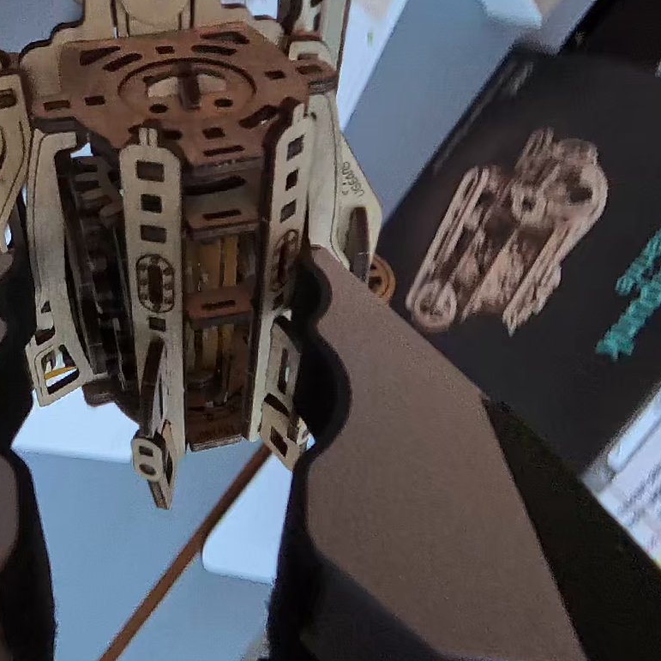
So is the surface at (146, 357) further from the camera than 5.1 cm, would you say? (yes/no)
yes
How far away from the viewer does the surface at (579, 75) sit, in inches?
I'd say 16.0 in.
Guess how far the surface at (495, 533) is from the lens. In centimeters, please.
It's roughly 8.1 cm from the lens.
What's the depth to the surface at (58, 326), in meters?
Somewhere near 0.140 m.
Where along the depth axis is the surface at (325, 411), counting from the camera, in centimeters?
It's roughly 10.3 cm from the lens.
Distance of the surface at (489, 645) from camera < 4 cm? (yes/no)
no
